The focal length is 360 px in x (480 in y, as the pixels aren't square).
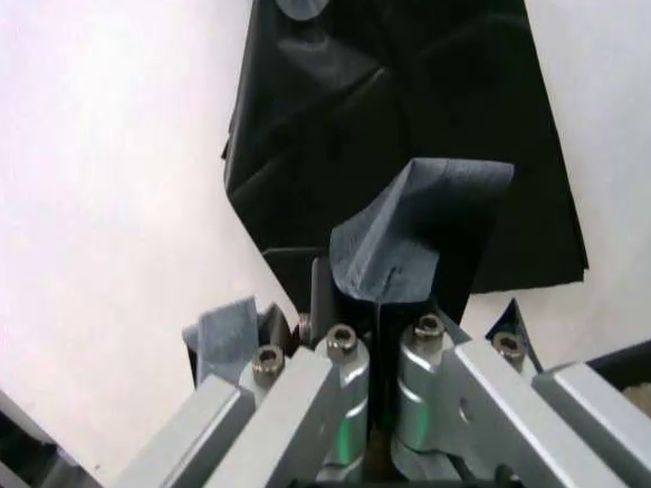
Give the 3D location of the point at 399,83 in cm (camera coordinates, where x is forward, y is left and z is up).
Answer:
(31.0, -6.3, 10.3)

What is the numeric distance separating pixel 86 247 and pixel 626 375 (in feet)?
2.334

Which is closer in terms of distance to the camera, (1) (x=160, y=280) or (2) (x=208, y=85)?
(2) (x=208, y=85)

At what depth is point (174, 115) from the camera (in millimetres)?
393

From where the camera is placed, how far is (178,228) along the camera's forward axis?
452mm

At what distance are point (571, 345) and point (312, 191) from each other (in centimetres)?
35.8

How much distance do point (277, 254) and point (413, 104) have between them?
18.1 cm

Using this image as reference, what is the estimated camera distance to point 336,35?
0.995 feet

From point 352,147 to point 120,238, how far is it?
1.074 feet

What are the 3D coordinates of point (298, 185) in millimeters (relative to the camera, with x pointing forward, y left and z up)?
(364, 27, 44)

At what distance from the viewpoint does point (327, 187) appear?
360mm

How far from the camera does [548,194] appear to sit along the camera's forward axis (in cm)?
32.8

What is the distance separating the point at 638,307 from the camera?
16.59 inches

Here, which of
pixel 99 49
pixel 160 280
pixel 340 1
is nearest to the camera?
pixel 340 1

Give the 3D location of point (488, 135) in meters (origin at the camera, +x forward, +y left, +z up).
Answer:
(0.315, -0.141, 0.070)

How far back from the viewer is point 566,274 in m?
0.362

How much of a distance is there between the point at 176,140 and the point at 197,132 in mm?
26

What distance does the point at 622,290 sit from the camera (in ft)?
1.361

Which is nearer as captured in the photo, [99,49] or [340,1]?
[340,1]

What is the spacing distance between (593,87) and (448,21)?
0.525 ft

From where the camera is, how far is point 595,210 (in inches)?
14.98

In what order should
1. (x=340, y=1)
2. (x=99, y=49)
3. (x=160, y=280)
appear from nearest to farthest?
1. (x=340, y=1)
2. (x=99, y=49)
3. (x=160, y=280)

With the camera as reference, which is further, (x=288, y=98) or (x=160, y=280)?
(x=160, y=280)
